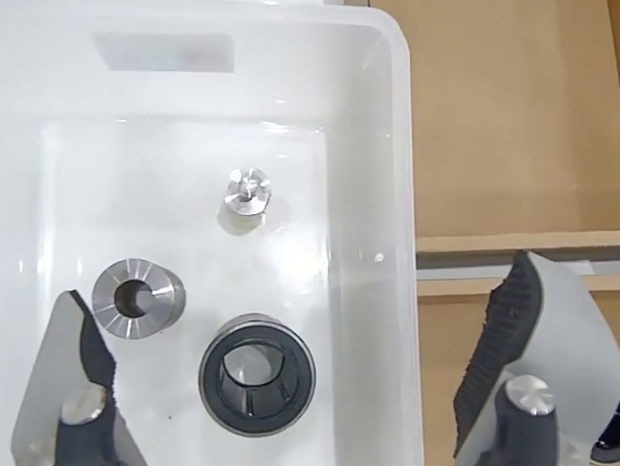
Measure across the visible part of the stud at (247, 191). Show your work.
Physical size ≈ 2.5 cm
Opposite edges: (240, 216), (255, 168)
Size in pixels = √((255 − 240)² + (216 − 168)²) = 50 px
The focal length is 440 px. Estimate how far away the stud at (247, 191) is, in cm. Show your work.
Distance = focal length × physical size / size in pixels = 440 × 2.5 / 50 = 22.0 cm
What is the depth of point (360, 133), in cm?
22.3
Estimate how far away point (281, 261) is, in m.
0.268
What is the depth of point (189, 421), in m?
0.255
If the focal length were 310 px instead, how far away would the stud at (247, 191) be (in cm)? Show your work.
Distance = focal length × physical size / size in pixels = 310 × 2.5 / 50 = 15.5 cm
